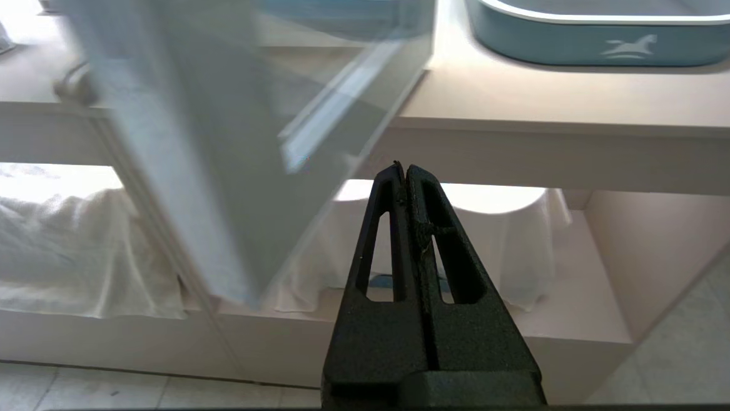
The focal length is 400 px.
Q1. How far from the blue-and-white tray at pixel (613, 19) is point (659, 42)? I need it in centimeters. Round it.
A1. approx 7 centimeters

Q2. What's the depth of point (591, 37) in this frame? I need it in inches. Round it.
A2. About 18 inches from the camera.

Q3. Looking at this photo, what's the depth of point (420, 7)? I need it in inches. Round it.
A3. Looks like 17 inches.

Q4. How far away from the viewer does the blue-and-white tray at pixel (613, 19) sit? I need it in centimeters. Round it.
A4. Roughly 46 centimeters.

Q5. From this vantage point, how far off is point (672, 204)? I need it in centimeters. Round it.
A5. That's 67 centimeters.

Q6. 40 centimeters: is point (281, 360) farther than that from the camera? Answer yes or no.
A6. Yes

